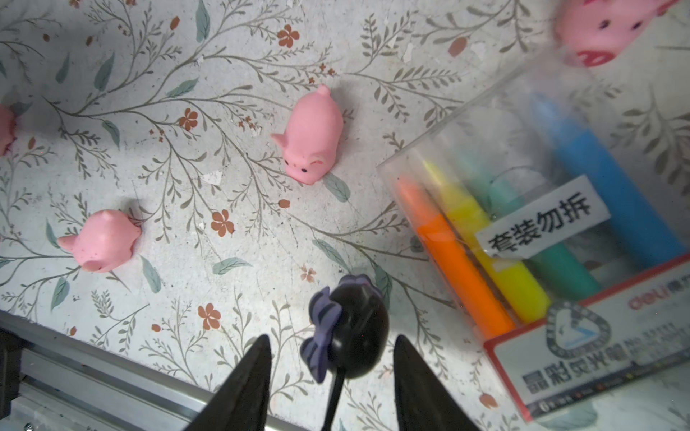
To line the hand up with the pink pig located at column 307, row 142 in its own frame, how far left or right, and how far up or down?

Left 1.1 centimetres; up 6.0 centimetres

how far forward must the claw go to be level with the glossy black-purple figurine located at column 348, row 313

0.7 centimetres

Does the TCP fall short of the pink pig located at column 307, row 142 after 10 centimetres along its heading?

No

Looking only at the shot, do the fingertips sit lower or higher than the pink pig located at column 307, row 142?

Lower

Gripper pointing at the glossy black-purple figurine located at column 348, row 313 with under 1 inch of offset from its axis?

Yes

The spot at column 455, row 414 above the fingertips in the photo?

No

